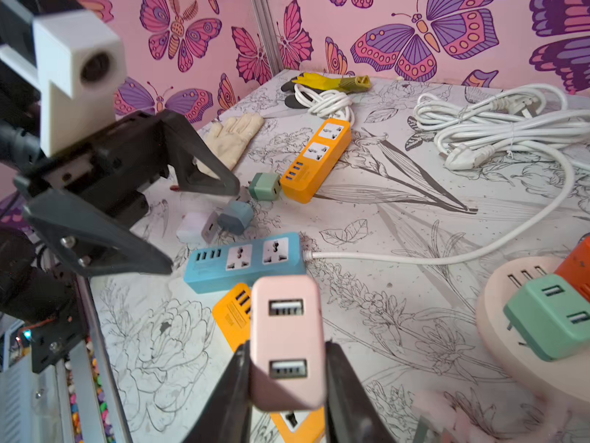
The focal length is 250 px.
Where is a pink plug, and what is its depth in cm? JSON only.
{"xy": [287, 307], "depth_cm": 8.8}
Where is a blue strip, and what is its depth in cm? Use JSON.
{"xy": [243, 261], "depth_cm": 31.9}
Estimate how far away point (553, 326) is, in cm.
16.2
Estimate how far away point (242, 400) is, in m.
0.075
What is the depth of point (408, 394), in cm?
21.6
